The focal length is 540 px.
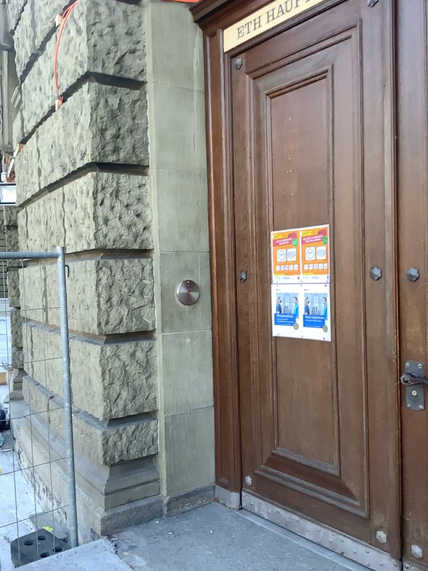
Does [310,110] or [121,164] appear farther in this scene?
[121,164]

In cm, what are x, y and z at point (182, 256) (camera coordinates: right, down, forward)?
(-20, -18, 341)

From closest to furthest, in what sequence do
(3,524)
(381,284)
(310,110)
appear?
1. (381,284)
2. (310,110)
3. (3,524)

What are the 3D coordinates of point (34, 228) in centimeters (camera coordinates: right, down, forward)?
(-143, -45, 429)

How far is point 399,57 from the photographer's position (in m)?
2.42

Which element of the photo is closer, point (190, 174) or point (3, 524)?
point (190, 174)

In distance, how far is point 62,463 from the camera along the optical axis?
146 inches

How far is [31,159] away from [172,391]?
237 centimetres

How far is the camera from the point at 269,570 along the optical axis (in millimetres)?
2673

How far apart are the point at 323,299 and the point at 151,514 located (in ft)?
5.58

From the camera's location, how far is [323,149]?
2806mm

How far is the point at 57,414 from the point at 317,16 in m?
3.02

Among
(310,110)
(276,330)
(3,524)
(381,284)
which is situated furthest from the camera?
(3,524)

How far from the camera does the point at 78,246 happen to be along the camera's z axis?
11.4 ft

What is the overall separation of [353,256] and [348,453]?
100 cm

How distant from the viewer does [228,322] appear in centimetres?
342

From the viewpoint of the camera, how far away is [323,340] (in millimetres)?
2850

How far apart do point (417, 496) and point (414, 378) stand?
539mm

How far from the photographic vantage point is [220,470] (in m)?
3.55

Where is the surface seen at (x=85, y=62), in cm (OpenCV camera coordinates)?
(-76, -131, 319)

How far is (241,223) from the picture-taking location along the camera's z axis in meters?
3.32

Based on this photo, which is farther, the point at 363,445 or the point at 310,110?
the point at 310,110

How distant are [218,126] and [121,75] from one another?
662mm
